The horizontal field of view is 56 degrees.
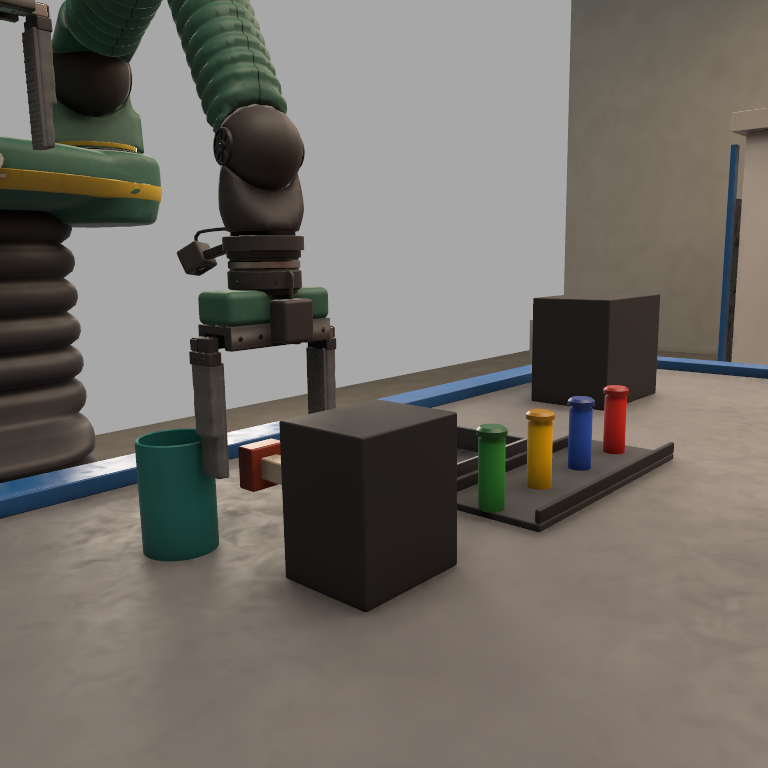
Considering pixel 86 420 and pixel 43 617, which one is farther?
pixel 86 420

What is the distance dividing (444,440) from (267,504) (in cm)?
26.7

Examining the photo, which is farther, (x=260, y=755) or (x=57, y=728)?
(x=57, y=728)

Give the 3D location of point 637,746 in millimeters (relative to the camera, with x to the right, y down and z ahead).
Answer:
(132, 188, 377)

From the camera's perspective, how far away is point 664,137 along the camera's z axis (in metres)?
8.16

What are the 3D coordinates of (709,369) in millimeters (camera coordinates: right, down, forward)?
(684, -30, 1525)

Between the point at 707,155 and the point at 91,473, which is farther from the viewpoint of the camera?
the point at 707,155

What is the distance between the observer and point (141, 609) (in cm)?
53.4

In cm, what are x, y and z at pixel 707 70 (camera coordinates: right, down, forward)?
(345.9, -335.2, 776.0)

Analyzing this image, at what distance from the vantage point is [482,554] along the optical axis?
622mm

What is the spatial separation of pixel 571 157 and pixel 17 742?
30.822 feet

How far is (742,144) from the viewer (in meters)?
7.63

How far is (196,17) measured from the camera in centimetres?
61.1

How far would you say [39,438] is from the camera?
0.90m

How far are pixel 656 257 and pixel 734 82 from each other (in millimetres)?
1943

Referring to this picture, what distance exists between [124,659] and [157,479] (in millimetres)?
172

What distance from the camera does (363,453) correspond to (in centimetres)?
50.2

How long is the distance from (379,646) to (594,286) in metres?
8.99

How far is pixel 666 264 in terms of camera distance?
27.349 feet

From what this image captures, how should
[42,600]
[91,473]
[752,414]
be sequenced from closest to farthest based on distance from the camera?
[42,600] → [91,473] → [752,414]

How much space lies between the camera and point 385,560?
0.53 metres

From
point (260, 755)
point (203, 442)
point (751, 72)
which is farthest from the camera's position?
point (751, 72)

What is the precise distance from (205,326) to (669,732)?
0.44 metres
